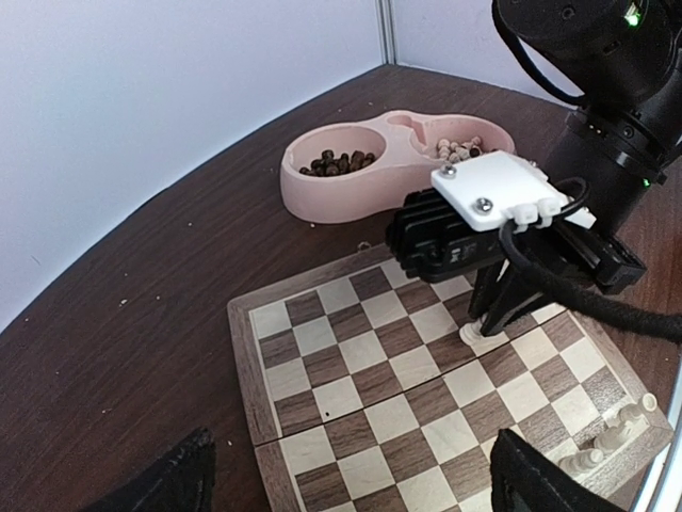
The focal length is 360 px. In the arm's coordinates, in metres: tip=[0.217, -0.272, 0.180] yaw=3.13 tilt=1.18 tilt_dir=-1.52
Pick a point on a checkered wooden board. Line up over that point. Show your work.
Checkered wooden board: at (375, 413)
Where the gripper would land: (386, 501)
Offset right in the image ≈ -0.006 m
Offset up in the image ≈ 0.063 m
Image right, in the arm's axes = (cos(yaw), sin(yaw)) = (cos(3.13), sin(3.13)) = (-1.000, 0.012)
Image up, in the arm's axes = (-sin(yaw), cos(yaw)) = (-0.012, -1.000)
Move = offset right × image right + offset up × image up = -0.006 × (-1.000, 0.012) + 0.063 × (-0.012, -1.000) = (0.005, -0.063) m
New position = tip + move = (0.217, -0.272) + (0.005, -0.063) = (0.222, -0.335) m
Length of the move = √(0.005² + (-0.063)²) = 0.063 m
Already lined up (within 0.02 m)? 0.063 ≥ 0.02, so no
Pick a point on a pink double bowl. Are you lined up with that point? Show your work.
Pink double bowl: at (403, 138)
Where the gripper would land: (386, 501)
Offset right in the image ≈ 0.045 m
Offset up in the image ≈ 0.376 m
Image right, in the arm's axes = (cos(yaw), sin(yaw)) = (cos(3.13), sin(3.13)) = (-1.000, 0.012)
Image up, in the arm's axes = (-sin(yaw), cos(yaw)) = (-0.012, -1.000)
Move = offset right × image right + offset up × image up = 0.045 × (-1.000, 0.012) + 0.376 × (-0.012, -1.000) = (-0.050, -0.375) m
New position = tip + move = (0.217, -0.272) + (-0.050, -0.375) = (0.167, -0.647) m
Length of the move = √((-0.050)² + (-0.375)²) = 0.378 m
Lined up (within 0.02 m)? 0.378 ≥ 0.02, so no
